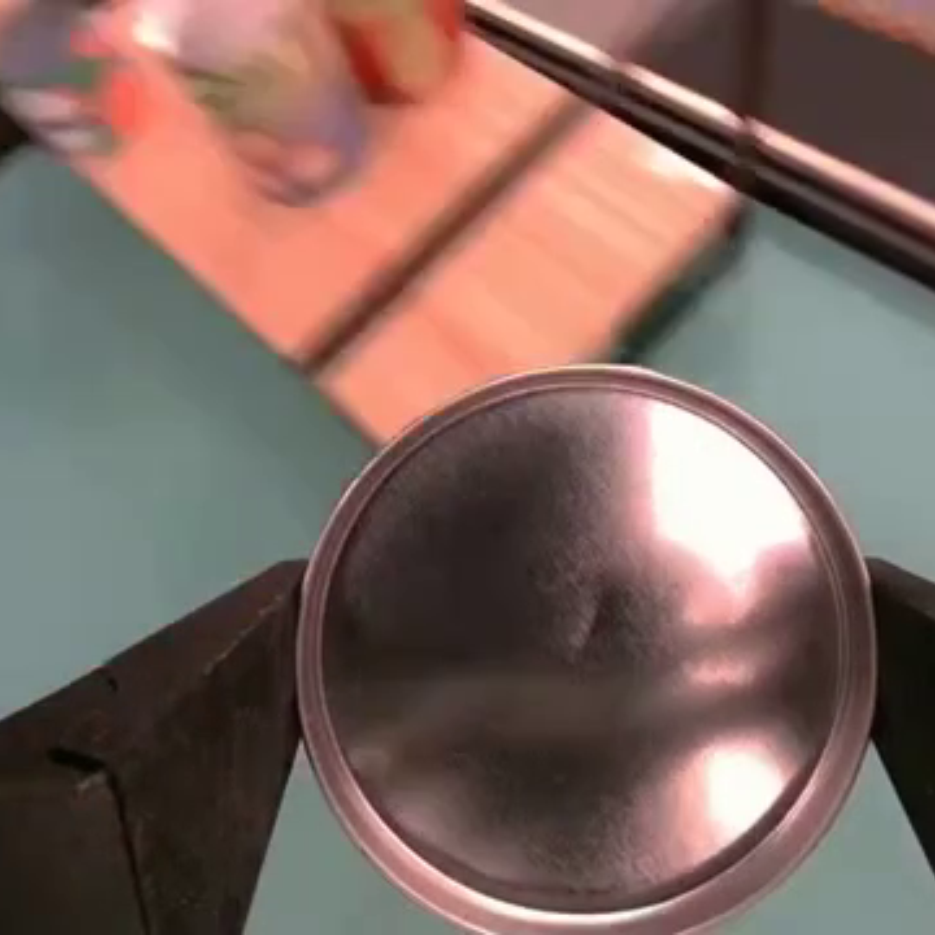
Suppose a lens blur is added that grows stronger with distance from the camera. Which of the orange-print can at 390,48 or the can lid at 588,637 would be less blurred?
The can lid

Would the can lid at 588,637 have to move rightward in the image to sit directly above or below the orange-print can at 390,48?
No

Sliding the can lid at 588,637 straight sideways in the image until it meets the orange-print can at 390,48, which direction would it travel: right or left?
Left

